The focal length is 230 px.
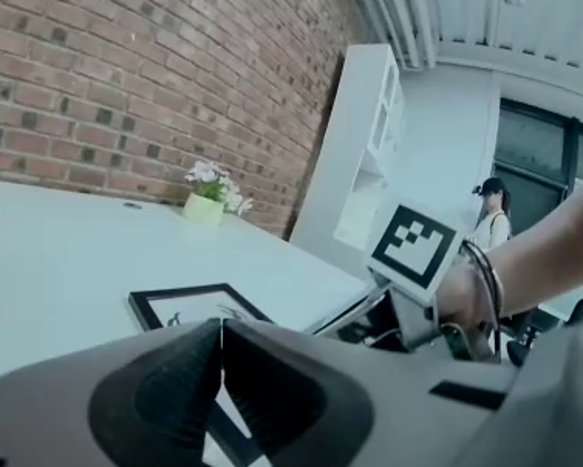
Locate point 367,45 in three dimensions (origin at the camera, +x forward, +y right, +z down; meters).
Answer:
(1.178, 0.529, -1.080)

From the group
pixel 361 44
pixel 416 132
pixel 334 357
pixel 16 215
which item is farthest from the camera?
pixel 416 132

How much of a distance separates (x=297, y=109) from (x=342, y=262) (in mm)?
835

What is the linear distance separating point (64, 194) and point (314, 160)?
1340 mm

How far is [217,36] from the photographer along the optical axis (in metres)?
0.614

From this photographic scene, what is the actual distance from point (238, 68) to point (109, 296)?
2.918 ft

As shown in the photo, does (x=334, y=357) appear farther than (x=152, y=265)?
No

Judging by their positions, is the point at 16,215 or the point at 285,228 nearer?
the point at 16,215

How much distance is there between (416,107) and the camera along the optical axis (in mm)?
2044

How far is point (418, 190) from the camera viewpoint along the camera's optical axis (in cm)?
202.6

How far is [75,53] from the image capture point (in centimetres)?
30.2

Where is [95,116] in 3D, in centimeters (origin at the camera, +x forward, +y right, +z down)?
(41.9, -50.4, -31.0)

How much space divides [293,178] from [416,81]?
1849mm

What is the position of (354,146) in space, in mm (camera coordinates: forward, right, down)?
(1251, 359, -461)

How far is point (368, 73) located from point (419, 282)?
4.669ft

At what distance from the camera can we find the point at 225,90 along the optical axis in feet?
2.422

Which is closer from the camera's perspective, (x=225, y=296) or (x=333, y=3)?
(x=225, y=296)

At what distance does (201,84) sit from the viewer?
0.650 m

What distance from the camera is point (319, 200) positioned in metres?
1.351

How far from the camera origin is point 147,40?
0.440 metres

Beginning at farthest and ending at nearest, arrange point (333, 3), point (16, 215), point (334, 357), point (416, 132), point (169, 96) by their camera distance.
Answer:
point (416, 132)
point (333, 3)
point (169, 96)
point (16, 215)
point (334, 357)

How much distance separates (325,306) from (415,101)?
2.399 metres

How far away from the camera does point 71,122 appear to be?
0.374 meters
